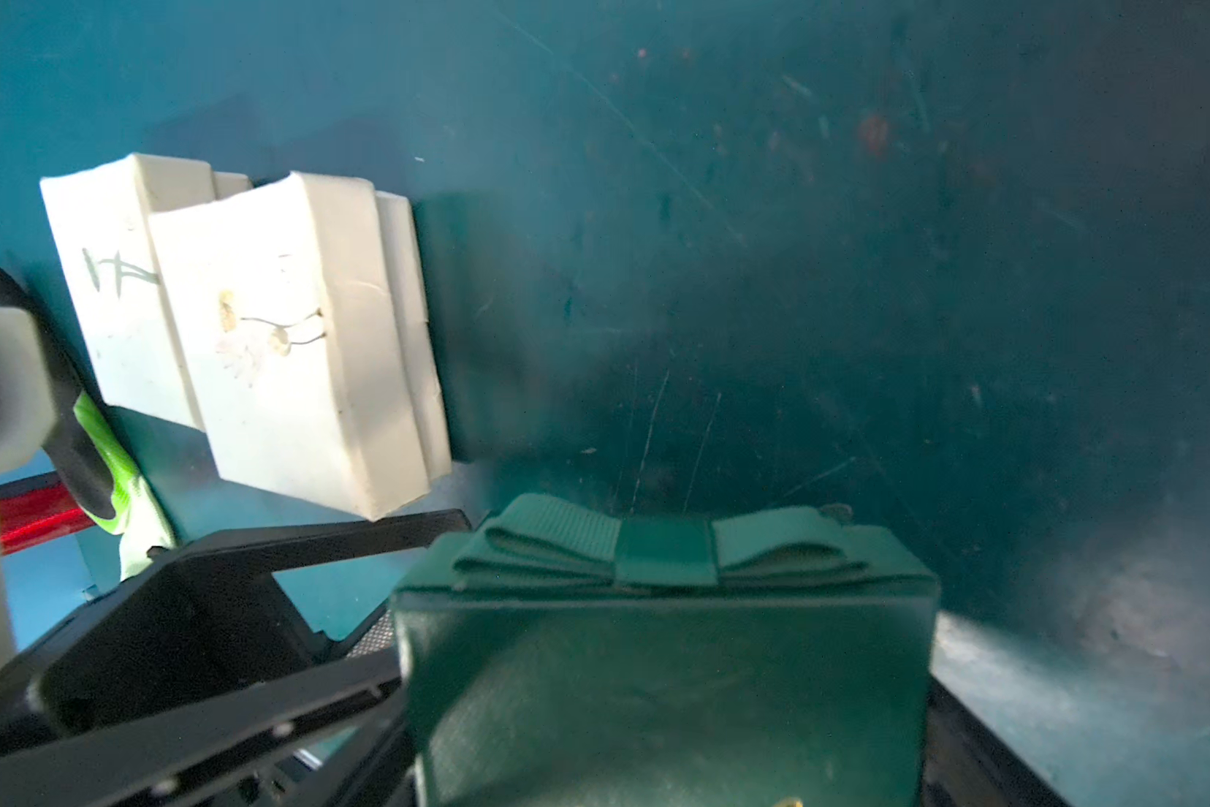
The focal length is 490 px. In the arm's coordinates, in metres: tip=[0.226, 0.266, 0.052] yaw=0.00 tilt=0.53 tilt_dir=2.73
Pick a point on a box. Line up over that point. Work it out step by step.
Box: at (274, 269)
Spot straight below the gripper: (657, 706)
Error right in the picture: about -0.119 m
Error up in the picture: about 0.077 m
Picture right, in the arm's axes = (cos(yaw), sin(yaw)) = (cos(0.00), sin(0.00)) = (1.000, 0.000)
Picture up, in the arm's axes = (-sin(yaw), cos(yaw)) = (0.000, 1.000)
Move = error right * picture right + error up * picture up = -0.119 * (1.000, 0.000) + 0.077 * (0.000, 1.000) = (-0.119, 0.077) m
Target = tip + move = (0.226, 0.266) + (-0.119, 0.077) = (0.107, 0.343) m
Length of the move = sqrt((-0.119)^2 + 0.077^2) = 0.142 m
Lined up before the move (within 0.02 m)? 0.142 >= 0.02, so no
